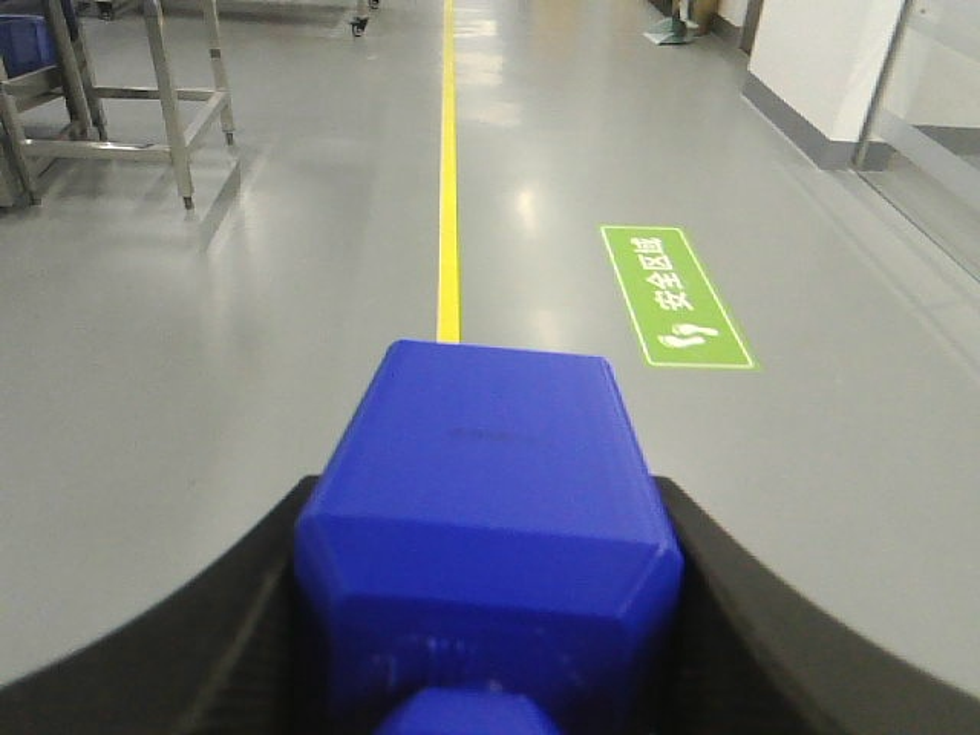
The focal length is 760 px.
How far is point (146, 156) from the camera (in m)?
2.322
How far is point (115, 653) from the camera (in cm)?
7.2
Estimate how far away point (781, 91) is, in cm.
334.0
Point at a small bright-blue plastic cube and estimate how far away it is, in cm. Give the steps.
Position in the image: (483, 507)
Opposite edges: (296, 537), (676, 537)
Size in pixels = 676 - 296 = 380 px
Actual size ≈ 4.6 cm
Depth = focal length * actual size / size in pixels = 760 * 4.6 / 380 = 9.2 cm
